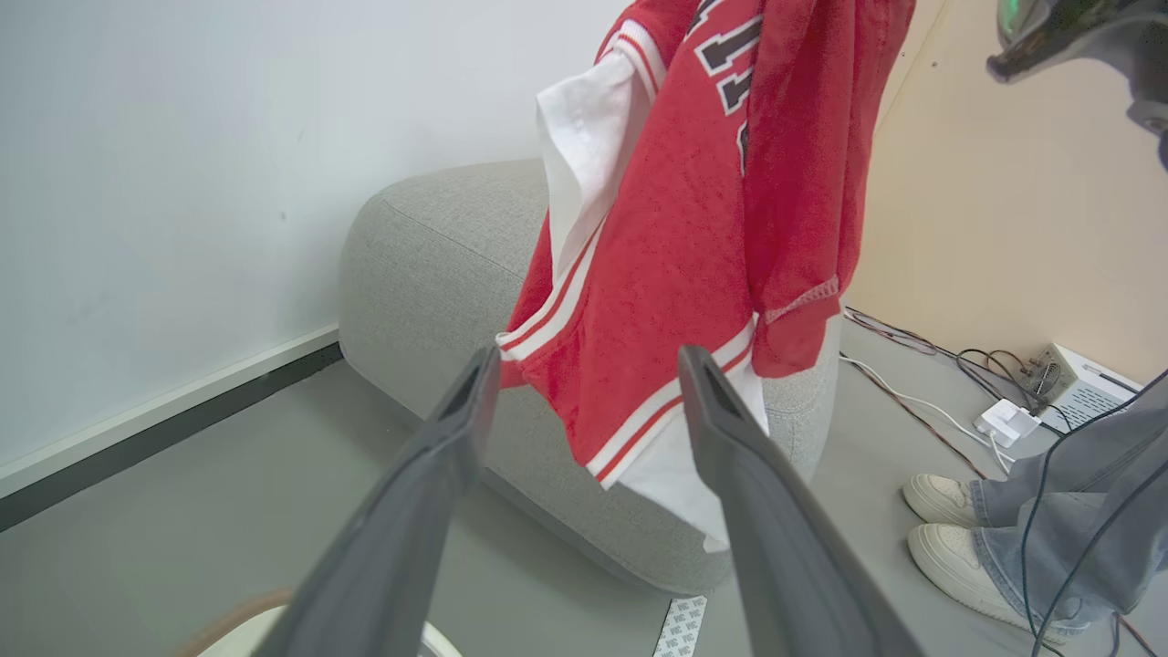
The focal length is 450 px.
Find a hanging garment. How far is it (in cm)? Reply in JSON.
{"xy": [694, 274], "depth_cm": 18.6}
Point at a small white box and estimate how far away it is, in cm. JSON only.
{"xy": [1076, 382], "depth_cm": 100.5}
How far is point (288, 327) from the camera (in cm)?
58.0
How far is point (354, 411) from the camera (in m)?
0.61
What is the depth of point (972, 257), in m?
1.18
